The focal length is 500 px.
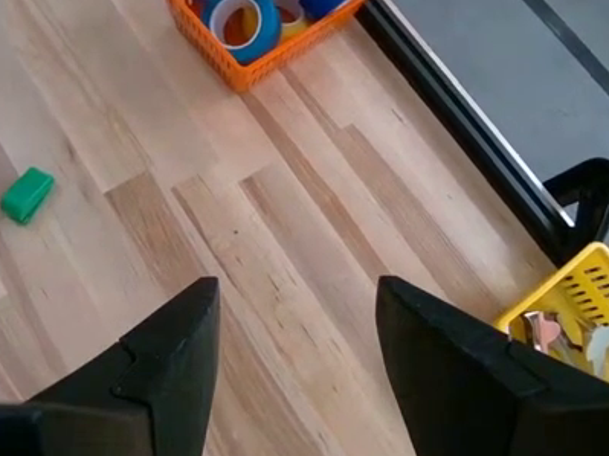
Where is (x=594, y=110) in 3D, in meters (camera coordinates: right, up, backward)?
(0.920, 0.377, -1.651)

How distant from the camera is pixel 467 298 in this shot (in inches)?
15.79

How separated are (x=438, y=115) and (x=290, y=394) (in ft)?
0.869

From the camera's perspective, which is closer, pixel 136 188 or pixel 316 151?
pixel 136 188

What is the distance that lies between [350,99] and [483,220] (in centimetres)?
14.9

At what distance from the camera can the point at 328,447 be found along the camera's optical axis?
1.127 feet

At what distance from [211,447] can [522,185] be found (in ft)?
1.048

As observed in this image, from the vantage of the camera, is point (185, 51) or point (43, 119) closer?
point (43, 119)

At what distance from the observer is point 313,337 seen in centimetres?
36.2

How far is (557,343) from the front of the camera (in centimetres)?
38.1

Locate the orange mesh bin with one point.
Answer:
[220, 43]

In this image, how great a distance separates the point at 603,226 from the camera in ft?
1.296

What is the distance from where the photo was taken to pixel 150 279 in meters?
0.344

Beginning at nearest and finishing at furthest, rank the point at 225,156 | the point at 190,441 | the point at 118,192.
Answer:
1. the point at 190,441
2. the point at 118,192
3. the point at 225,156

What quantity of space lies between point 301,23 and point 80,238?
24.3 centimetres

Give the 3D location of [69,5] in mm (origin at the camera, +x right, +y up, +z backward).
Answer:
(-196, 186, -388)

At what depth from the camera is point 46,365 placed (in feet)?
1.023

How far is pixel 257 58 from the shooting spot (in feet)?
1.249
